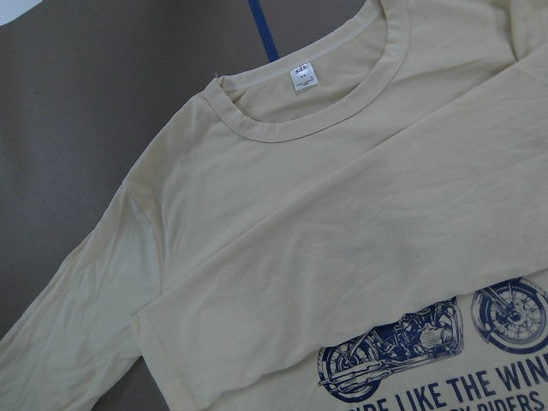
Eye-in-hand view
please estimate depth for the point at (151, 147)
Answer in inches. 15 in
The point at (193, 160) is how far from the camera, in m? 0.38 m
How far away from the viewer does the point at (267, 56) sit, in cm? 37 cm
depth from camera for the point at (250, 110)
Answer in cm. 37 cm
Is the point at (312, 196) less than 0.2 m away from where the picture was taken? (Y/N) N
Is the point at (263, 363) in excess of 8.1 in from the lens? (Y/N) Y
